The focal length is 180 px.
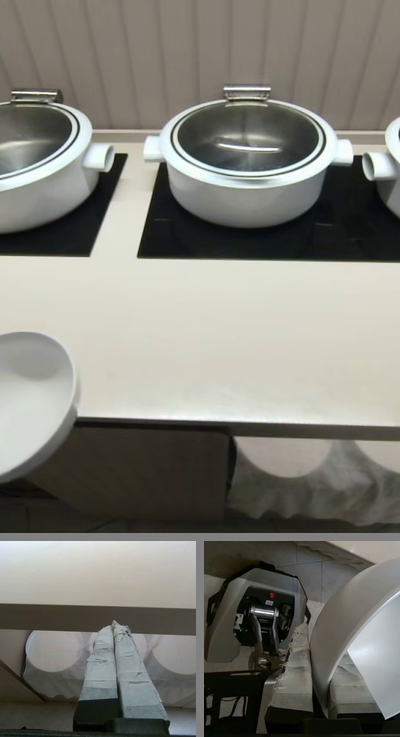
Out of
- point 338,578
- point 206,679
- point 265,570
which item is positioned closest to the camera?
point 206,679

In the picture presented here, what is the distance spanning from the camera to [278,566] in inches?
44.00

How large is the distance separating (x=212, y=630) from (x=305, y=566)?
707 millimetres

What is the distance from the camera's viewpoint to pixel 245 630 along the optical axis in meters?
1.121

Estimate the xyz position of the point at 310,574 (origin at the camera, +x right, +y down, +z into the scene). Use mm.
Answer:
(55, -440, 1228)

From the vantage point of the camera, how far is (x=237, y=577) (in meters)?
0.848

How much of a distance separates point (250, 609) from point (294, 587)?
0.885 ft

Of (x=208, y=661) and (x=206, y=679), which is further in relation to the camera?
(x=208, y=661)

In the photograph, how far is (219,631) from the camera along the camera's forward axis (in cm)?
92.9

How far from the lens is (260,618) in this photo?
1022mm

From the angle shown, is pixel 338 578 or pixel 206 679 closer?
pixel 206 679

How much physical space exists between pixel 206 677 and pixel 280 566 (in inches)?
37.35

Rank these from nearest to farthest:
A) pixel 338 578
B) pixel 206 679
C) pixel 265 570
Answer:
pixel 206 679
pixel 265 570
pixel 338 578

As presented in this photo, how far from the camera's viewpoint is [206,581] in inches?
39.89

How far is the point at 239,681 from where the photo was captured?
36.2 cm

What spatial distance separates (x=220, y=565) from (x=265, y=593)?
1.077 feet

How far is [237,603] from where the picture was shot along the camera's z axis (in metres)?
0.893

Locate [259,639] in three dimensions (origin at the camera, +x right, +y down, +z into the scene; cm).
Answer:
(-21.5, 0.2, 89.5)

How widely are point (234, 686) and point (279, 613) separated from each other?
0.783 m

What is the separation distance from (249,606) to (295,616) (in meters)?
0.267

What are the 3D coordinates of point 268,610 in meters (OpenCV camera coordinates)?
(-0.195, -0.163, 1.023)

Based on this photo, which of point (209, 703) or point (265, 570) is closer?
point (209, 703)

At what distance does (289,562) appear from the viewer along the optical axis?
1.132m
